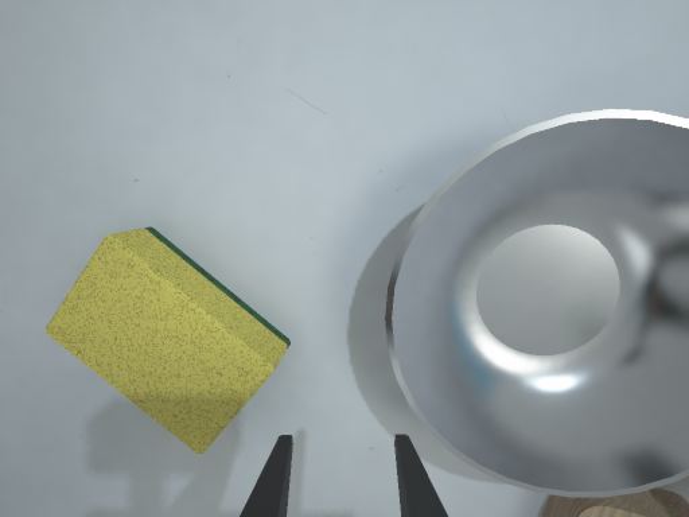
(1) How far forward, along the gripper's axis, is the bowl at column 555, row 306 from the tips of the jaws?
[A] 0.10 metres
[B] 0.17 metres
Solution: A
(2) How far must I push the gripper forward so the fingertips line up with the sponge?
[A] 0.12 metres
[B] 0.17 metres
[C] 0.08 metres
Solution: C
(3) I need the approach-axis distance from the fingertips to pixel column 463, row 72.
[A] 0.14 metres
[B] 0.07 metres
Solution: A
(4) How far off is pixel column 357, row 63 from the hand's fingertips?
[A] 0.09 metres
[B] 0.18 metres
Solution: B
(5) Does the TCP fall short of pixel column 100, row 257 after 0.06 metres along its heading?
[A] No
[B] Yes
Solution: B
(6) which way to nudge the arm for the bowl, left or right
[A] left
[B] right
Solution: B
